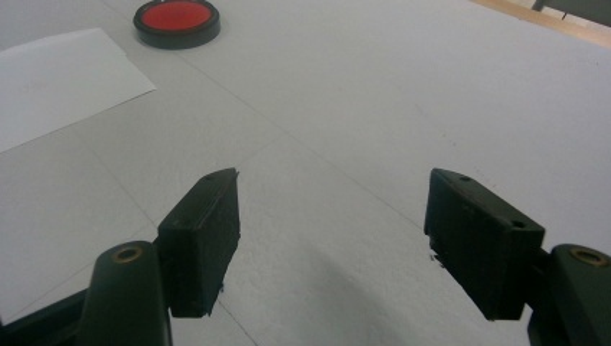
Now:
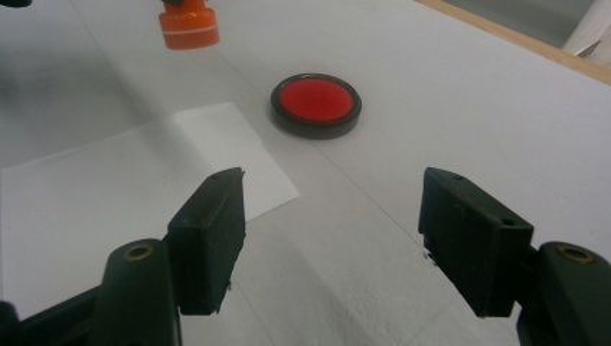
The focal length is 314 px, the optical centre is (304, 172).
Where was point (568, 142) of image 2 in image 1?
[404, 32]
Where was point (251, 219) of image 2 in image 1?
[110, 110]
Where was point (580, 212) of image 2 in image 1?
[398, 78]
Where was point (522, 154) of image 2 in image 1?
[362, 44]
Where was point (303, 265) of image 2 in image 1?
[153, 135]
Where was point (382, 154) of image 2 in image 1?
[238, 54]
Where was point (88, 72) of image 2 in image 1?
out of view
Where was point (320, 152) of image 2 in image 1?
[181, 57]
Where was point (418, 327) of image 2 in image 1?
[246, 163]
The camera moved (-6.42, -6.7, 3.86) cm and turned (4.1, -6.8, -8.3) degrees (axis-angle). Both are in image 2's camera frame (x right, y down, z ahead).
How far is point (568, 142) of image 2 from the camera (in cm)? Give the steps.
In image 1: (404, 32)
Lens distortion: small
Corrected for the turn = (404, 32) rotated by (-4.1, 6.8, 8.3) degrees = (462, 71)
Parallax in x = 462 − 568 = -106 px
Pixels from centre = 462 − 304 = 158 px
Depth = (focal length × move right − pixels from centre × move ahead) / parallax = (314 × (-6.42) − 158 × 3.86) / (-106) = (-2015.88 − 609.88) / (-106) = -2625.76 / (-106) = 24.8 cm
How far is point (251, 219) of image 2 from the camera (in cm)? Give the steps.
In image 1: (110, 110)
Lens distortion: small
Corrected for the turn = (110, 110) rotated by (-4.1, 6.8, 8.3) degrees = (169, 113)
Parallax in y = 113 − 219 = -106 px
Pixels from centre = 113 − 172 = -59 px
Depth = (focal length × move down − pixels from centre × move ahead) / parallax = (314 × (-6.7) − (-59) × 3.86) / (-106) = (-2103.8 − (-227.74)) / (-106) = -1876.06 / (-106) = 17.7 cm
